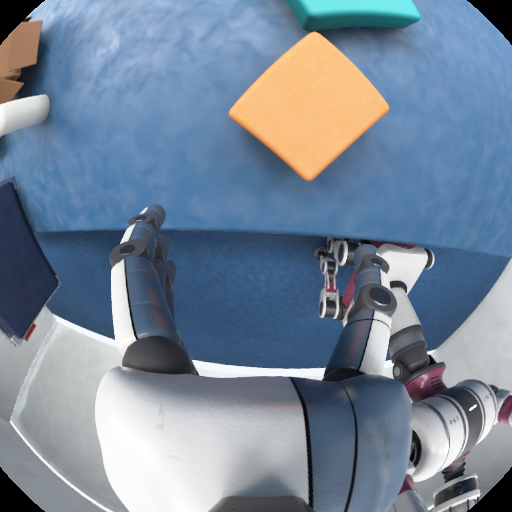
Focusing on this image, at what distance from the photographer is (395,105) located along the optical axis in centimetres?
19.0

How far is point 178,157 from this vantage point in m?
0.276

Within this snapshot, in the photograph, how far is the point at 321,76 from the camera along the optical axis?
0.132m

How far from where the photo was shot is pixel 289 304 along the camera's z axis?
1.613 meters

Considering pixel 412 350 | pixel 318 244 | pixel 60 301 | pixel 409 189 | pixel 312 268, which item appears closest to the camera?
pixel 409 189

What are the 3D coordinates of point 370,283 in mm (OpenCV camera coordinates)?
(60, 14, 92)

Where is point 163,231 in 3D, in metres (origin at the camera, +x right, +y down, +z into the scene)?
(-0.628, -0.166, 1.252)

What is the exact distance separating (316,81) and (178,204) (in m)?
0.286

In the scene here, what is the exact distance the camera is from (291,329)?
1.854 meters

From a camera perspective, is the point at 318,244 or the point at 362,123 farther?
the point at 318,244

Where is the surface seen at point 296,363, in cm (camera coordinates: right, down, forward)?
(54.9, 145.8, 240.6)

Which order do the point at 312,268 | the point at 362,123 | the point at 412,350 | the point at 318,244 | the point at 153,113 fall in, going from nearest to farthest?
the point at 362,123 → the point at 153,113 → the point at 412,350 → the point at 318,244 → the point at 312,268

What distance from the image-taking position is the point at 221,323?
1869mm

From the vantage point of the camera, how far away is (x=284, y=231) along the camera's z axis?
350 mm

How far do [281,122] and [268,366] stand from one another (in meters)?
2.890

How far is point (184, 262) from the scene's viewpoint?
4.623ft

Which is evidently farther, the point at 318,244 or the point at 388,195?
the point at 318,244

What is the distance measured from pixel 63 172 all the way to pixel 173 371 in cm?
53.4

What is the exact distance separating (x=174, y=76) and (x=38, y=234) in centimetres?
274.5

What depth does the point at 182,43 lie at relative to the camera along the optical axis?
15.7cm

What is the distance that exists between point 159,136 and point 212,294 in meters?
1.457

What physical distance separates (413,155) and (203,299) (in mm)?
1684

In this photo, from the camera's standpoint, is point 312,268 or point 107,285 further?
point 107,285
